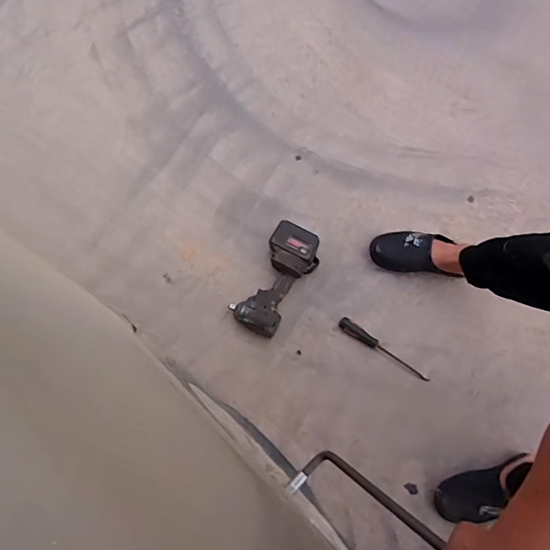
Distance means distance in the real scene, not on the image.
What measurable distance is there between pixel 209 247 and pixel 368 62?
2.285 ft

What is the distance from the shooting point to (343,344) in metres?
1.141

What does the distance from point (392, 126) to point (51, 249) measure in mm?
939

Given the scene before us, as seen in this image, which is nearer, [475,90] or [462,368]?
[462,368]

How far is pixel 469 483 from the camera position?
1.058 metres

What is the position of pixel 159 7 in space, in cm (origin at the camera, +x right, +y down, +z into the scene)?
(-32.6, -75.6, 133.9)

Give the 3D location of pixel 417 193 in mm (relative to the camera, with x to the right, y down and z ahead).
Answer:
(374, -214, 1241)

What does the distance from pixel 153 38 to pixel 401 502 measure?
134.2 cm

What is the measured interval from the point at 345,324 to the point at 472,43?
2.945 ft

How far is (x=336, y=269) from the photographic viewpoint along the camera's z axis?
118.3 cm

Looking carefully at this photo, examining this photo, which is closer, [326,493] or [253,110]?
[326,493]

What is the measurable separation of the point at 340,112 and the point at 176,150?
46.3 centimetres

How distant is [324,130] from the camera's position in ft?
4.239

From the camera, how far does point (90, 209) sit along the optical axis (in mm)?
1196

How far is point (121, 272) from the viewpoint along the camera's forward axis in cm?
116.8

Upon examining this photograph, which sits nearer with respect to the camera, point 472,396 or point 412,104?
point 472,396

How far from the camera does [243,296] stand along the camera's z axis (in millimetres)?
1153

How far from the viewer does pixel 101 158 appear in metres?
1.247

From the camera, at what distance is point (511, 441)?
43.20 inches

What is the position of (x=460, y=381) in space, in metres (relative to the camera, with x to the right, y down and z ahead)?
(0.446, 0.257, 1.129)

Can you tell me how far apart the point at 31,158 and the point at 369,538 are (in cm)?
125.0
